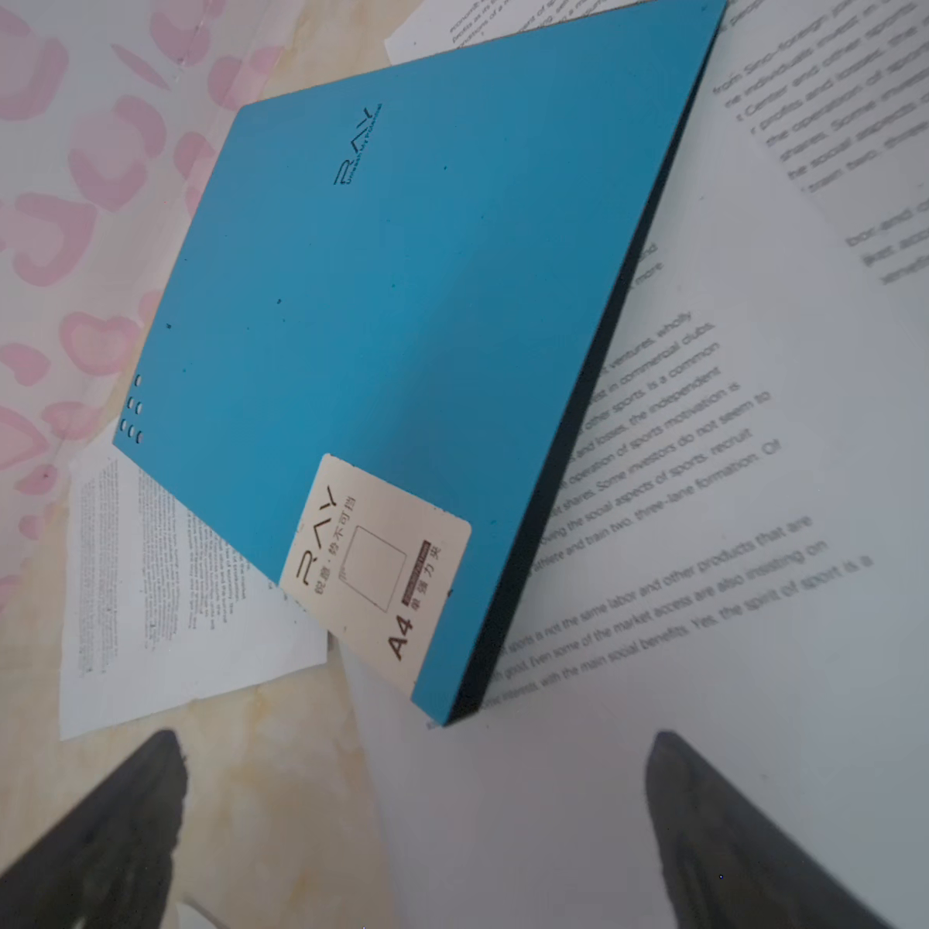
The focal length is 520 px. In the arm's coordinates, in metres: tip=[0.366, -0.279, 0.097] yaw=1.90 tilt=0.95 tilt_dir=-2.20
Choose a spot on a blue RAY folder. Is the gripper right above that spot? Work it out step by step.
Blue RAY folder: pixel (392, 322)
Spot straight below the gripper: (577, 704)
Error right in the image ~ -0.061 m
Error up in the image ~ 0.136 m
Image right, in the arm's axes = (cos(yaw), sin(yaw)) = (cos(1.90), sin(1.90)) = (-0.323, 0.946)
Image up, in the arm's axes = (-sin(yaw), cos(yaw)) = (-0.946, -0.323)
Move = error right * image right + error up * image up = -0.061 * (-0.323, 0.946) + 0.136 * (-0.946, -0.323) = (-0.109, -0.102) m
New position = tip + move = (0.366, -0.279) + (-0.109, -0.102) = (0.257, -0.381) m
Distance to move = sqrt((-0.109)**2 + (-0.102)**2) = 0.149 m
Lined up (within 0.02 m)? 0.149 >= 0.02, so no
